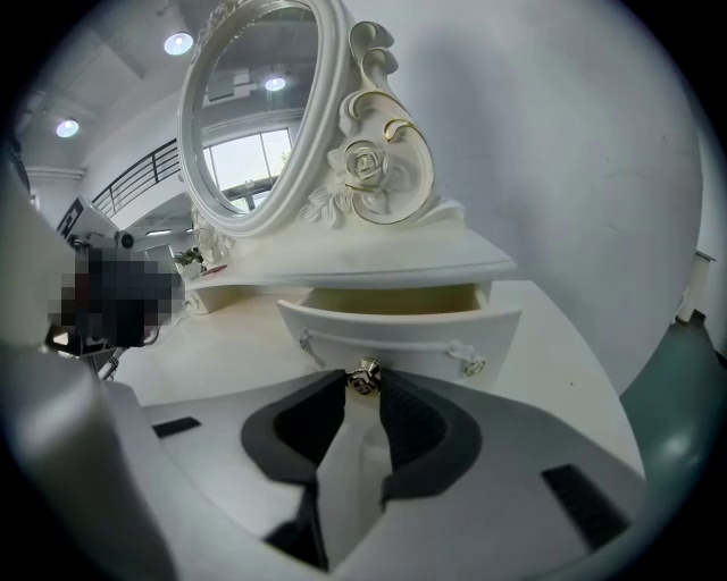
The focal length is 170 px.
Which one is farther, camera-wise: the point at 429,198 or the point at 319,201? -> The point at 319,201.
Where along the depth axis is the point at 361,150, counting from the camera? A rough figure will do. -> About 18cm.
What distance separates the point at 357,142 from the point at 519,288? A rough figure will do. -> About 31cm.
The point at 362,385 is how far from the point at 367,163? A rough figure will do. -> About 22cm.
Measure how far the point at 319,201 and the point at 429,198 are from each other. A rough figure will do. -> About 16cm.
